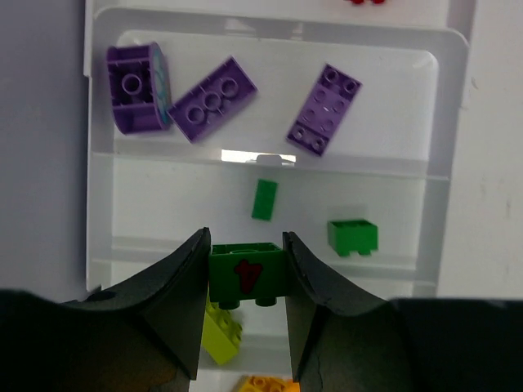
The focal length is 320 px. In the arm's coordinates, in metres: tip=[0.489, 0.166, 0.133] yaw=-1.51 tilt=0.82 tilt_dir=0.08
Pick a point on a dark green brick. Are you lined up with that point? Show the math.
Dark green brick: at (247, 276)
Where the gripper would land if it went straight down: (247, 235)
Offset right in the image ≈ 0.002 m
Offset up in the image ≈ -0.011 m
Image right, in the arm's axes = (cos(yaw), sin(yaw)) = (cos(-1.51), sin(-1.51)) = (0.061, -0.998)
Image up, in the arm's axes = (-sin(yaw), cos(yaw)) = (0.998, 0.061)
Move = offset right * image right + offset up * image up = 0.002 * (0.061, -0.998) + (-0.011) * (0.998, 0.061) = (-0.011, -0.003) m
Target = tip + move = (0.489, 0.166) + (-0.011, -0.003) = (0.478, 0.163) m
Length of the move = sqrt((-0.011)^2 + (-0.003)^2) = 0.011 m
Lined up (within 0.02 m)? 0.011 < 0.02, so yes
